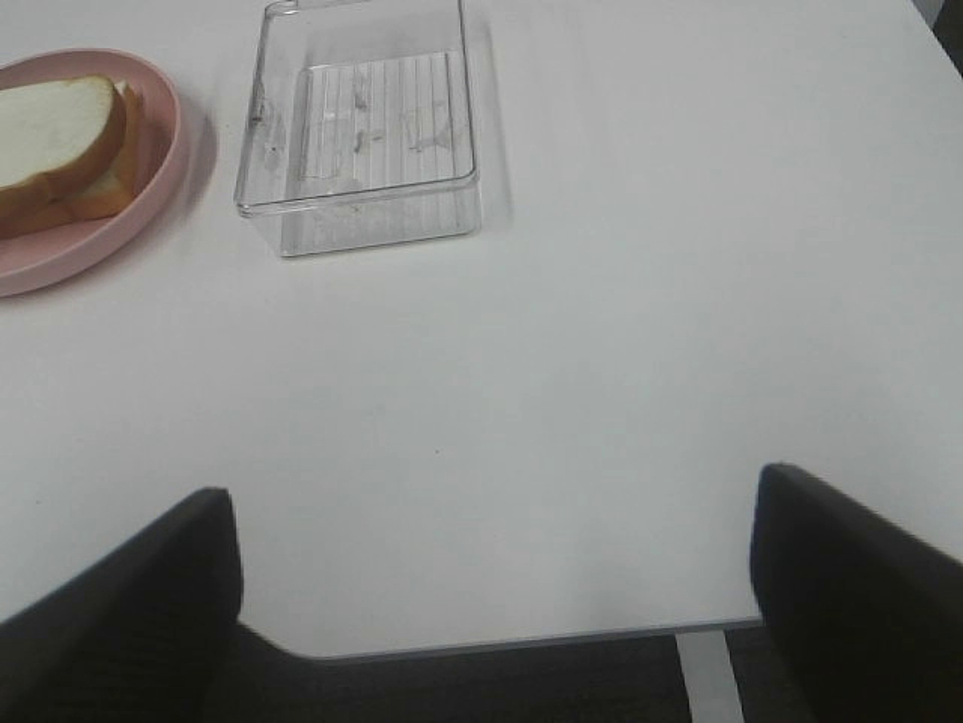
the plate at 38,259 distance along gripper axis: 35.1 cm.
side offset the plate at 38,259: Left by 26.1 cm.
